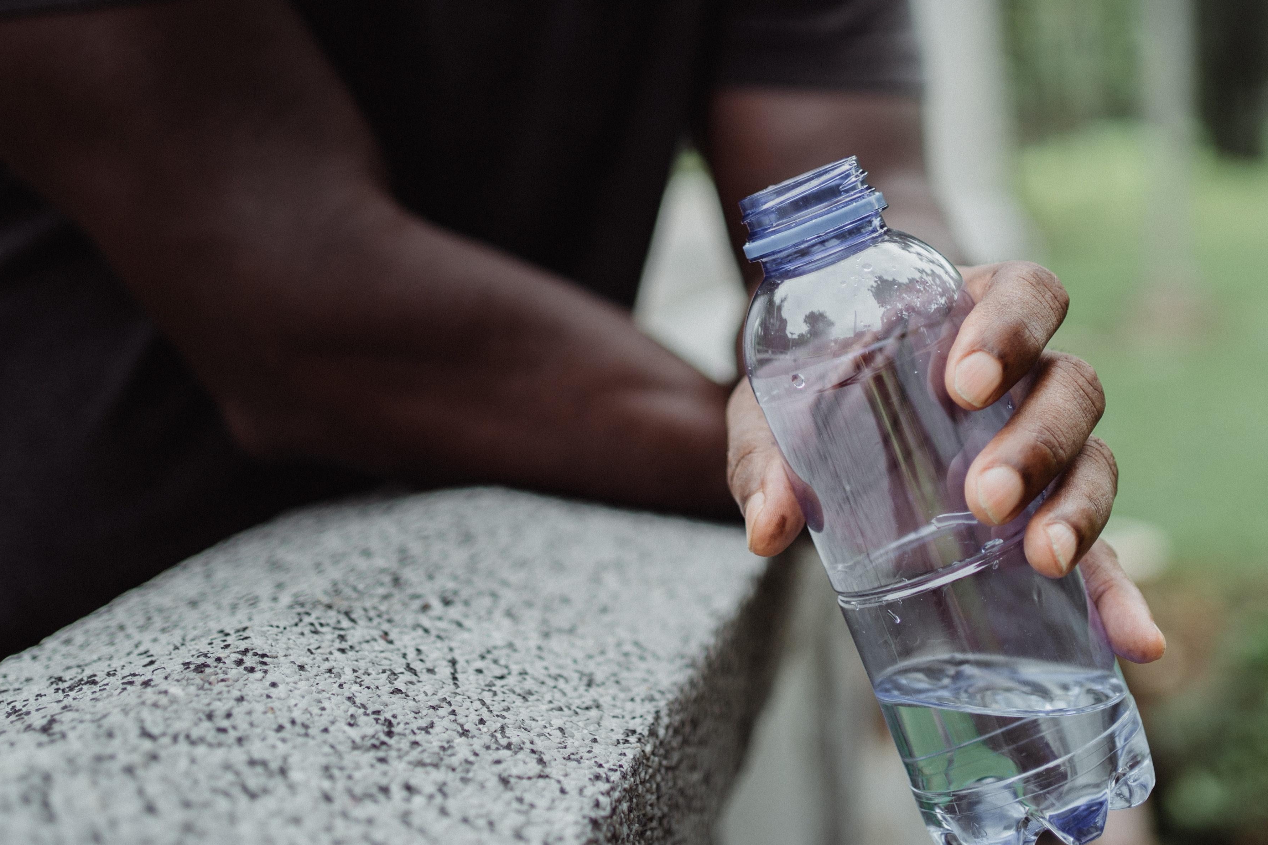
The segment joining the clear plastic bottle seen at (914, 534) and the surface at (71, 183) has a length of 245 mm.
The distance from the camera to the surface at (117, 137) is 552 mm.
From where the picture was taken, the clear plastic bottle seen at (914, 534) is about 537 mm away.
